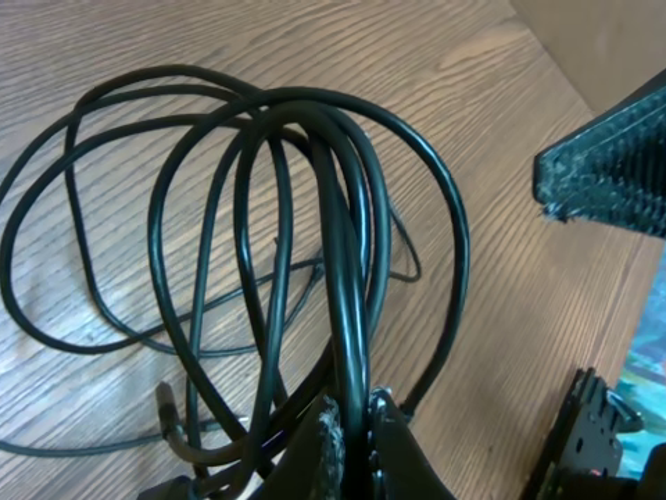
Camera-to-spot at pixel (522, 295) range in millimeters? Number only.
486
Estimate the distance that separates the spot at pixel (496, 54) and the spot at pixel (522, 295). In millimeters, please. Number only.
352
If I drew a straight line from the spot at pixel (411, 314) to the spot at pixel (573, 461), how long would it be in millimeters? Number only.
208
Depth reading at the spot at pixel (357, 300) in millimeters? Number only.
86
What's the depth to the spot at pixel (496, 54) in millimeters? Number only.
619
